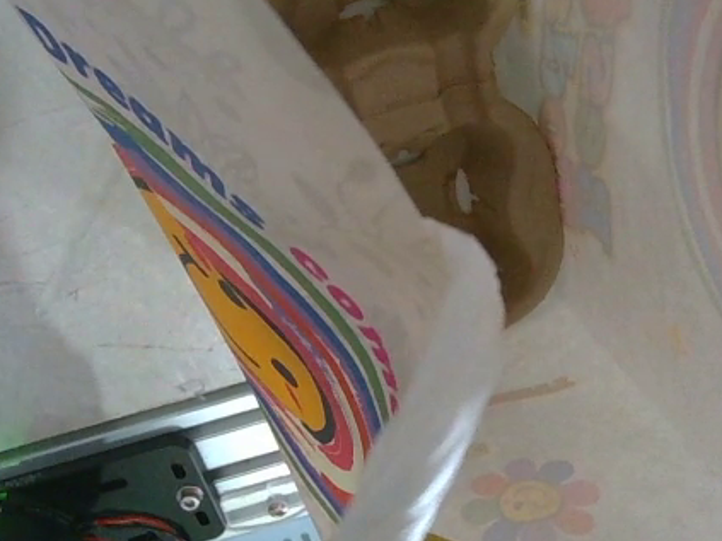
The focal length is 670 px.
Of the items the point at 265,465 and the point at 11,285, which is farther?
the point at 265,465

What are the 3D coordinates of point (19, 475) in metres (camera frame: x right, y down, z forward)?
(-0.177, 0.106, 0.346)

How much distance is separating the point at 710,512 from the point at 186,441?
26.5 cm

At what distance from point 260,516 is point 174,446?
69mm

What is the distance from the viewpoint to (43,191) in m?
0.29

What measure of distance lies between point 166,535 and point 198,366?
0.359 ft

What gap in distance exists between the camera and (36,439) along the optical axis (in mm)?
340

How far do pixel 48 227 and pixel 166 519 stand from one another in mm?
173

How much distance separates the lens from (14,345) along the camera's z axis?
0.32 metres

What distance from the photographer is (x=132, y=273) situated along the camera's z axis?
0.31 meters

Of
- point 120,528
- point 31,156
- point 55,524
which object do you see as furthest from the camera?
point 120,528

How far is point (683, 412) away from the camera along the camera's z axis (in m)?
0.18

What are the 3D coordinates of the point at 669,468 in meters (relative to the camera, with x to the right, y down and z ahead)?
(0.084, 0.054, 0.176)

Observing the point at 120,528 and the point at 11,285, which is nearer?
the point at 11,285

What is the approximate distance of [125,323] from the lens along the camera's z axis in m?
0.32

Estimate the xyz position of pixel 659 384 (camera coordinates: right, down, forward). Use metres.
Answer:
(0.089, 0.034, 0.195)

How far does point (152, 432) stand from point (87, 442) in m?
0.03

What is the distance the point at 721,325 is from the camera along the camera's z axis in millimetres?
164

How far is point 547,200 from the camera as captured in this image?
0.844 ft

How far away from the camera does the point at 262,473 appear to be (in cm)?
36.6

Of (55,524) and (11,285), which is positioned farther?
(55,524)

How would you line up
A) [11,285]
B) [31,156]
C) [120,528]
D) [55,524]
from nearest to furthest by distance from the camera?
[31,156], [11,285], [55,524], [120,528]

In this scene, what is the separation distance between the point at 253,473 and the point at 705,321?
0.27 m
